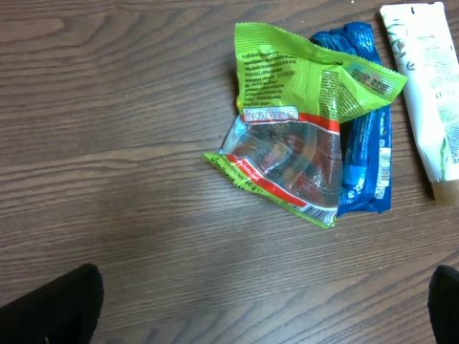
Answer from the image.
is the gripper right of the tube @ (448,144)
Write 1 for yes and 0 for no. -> 0
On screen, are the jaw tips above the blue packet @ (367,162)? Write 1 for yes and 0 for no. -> 0
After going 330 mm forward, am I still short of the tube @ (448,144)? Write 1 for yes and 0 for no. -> 0
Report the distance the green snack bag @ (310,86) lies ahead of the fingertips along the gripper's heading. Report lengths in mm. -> 181 mm
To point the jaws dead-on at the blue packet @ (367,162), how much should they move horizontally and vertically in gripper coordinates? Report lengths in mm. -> 96 mm right, 43 mm down
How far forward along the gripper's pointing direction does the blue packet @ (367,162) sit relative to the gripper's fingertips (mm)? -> 185 mm
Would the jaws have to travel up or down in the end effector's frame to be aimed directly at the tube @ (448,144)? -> down
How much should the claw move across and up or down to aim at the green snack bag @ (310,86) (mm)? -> 39 mm right, 25 mm up
